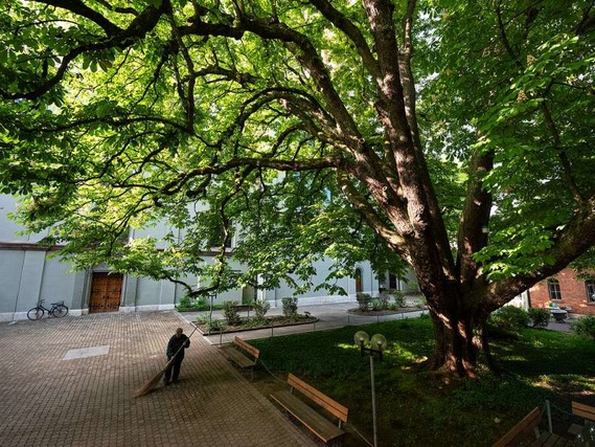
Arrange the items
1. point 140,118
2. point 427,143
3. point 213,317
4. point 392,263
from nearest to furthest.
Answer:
1. point 140,118
2. point 392,263
3. point 427,143
4. point 213,317

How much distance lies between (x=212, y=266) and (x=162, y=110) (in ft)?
15.7

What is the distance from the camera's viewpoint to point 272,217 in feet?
37.5

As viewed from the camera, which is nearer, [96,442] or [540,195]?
[96,442]

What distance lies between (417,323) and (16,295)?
2288cm

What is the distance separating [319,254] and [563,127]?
6.82 metres

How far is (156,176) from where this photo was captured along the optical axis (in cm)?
942

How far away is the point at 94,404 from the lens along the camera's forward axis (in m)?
7.04

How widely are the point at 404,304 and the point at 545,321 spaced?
10.2 m

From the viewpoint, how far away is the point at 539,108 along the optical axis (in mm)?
5534

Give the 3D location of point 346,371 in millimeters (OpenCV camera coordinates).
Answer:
(1478, 4433, 8917)

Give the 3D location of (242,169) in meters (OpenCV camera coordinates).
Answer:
(-2.03, -1.99, 10.91)

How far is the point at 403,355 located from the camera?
1032 centimetres

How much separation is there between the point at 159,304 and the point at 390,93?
68.5ft

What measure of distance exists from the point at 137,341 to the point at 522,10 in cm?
1607

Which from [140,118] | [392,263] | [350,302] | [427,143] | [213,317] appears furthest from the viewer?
[350,302]

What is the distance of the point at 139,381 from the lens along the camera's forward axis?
852cm

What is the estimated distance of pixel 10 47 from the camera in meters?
4.05

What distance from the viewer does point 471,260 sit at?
729 centimetres

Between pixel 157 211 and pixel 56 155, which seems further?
pixel 157 211

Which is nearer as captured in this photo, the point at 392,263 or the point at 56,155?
the point at 56,155

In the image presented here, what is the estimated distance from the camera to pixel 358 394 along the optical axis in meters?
7.49

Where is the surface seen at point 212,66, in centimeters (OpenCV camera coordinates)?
(-210, -389, 739)
